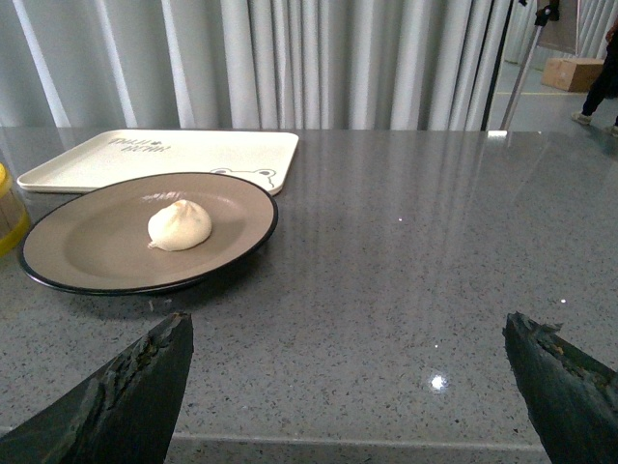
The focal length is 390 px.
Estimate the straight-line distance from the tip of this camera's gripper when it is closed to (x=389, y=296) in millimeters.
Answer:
243

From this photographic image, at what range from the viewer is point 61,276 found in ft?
0.934

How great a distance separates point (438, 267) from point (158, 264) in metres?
0.260

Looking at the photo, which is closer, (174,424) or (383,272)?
(174,424)

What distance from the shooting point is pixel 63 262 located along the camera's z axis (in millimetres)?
311

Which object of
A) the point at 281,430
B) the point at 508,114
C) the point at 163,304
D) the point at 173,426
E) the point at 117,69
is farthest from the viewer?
the point at 508,114

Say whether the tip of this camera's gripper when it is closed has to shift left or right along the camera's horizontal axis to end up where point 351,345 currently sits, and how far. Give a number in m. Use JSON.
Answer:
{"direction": "right", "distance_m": 0.023}

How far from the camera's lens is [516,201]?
49.4 centimetres

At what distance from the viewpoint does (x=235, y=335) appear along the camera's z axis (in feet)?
0.962

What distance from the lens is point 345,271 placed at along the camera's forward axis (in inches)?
14.49

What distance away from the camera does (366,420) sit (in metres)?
0.231

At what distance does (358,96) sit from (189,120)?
1.150ft

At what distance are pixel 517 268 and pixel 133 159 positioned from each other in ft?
1.901

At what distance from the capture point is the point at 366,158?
0.649 metres

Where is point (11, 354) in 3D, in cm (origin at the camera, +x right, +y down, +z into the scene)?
(-21.9, 8.6, 27.9)

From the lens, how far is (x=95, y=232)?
14.69 inches

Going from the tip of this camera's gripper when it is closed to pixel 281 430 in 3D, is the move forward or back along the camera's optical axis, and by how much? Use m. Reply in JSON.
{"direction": "forward", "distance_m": 0.126}

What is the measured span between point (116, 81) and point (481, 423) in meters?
0.854

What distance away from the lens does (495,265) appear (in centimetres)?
37.2

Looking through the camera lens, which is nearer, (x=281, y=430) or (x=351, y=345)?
(x=281, y=430)

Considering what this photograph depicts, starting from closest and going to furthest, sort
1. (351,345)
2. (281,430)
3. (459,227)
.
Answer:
(281,430)
(351,345)
(459,227)

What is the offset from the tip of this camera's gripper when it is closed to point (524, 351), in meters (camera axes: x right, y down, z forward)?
(0.044, 0.005, -0.008)

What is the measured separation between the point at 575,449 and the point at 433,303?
254mm

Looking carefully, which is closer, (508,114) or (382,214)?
(382,214)

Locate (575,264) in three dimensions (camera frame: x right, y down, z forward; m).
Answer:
(0.259, 0.027, 0.371)

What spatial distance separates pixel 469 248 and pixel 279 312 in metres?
0.214

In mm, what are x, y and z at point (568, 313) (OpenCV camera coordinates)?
(212, 63, 312)
